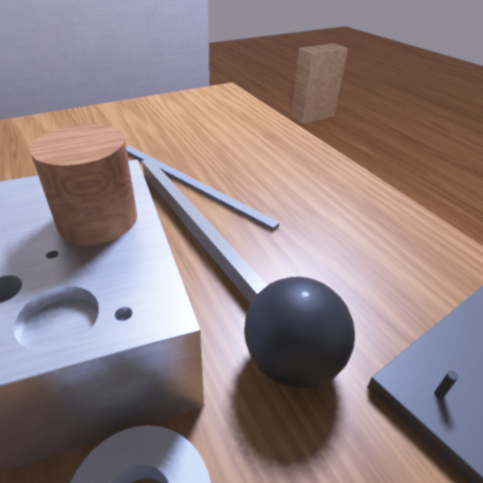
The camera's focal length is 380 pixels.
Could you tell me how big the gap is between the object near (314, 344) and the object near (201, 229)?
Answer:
Approximately 0.3 inches
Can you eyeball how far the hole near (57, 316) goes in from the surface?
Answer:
Approximately 0.4 inches
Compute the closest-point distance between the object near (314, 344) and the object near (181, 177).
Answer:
Approximately 4.3 inches
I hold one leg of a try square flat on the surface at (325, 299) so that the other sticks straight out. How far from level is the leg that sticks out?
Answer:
Approximately 69°
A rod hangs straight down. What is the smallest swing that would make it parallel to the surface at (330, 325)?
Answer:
Approximately 53°
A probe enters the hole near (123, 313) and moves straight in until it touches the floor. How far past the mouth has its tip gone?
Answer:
Approximately 0.2 inches
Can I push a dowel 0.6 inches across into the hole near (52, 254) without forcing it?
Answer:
No
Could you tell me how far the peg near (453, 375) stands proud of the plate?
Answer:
Approximately 0.8 inches
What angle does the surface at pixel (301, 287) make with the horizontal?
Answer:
Approximately 11°
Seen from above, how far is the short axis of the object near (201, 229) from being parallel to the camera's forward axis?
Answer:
Approximately 57°
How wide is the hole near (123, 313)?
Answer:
Approximately 0.4 inches
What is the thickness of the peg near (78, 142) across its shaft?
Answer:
Approximately 2.1 inches
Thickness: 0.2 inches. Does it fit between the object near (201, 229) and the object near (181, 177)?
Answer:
Yes
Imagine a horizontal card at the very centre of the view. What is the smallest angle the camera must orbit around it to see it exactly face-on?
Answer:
Approximately 50°
